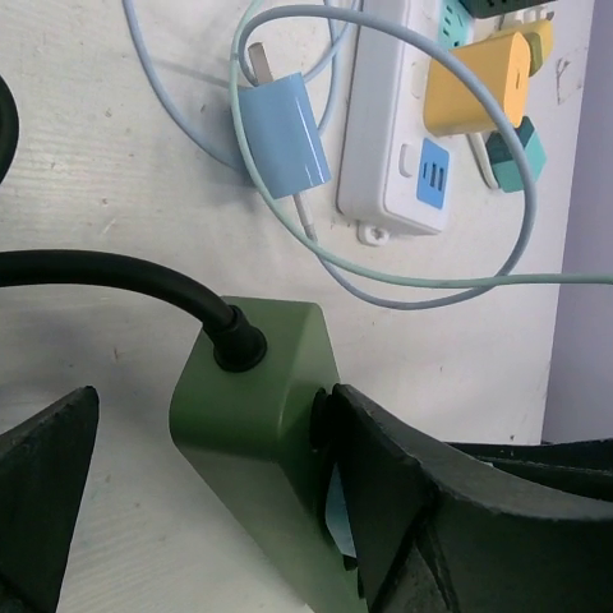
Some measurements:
When the blue adapter at (281, 134) is pulled away from the white power strip at (400, 153), which side of the blue adapter at (281, 134) goes last, left or right?
right
Someone faces the lens and wants the white power strip at (400, 153). Starting from the blue adapter at (281, 134), which way should they reach, their right or left?
left
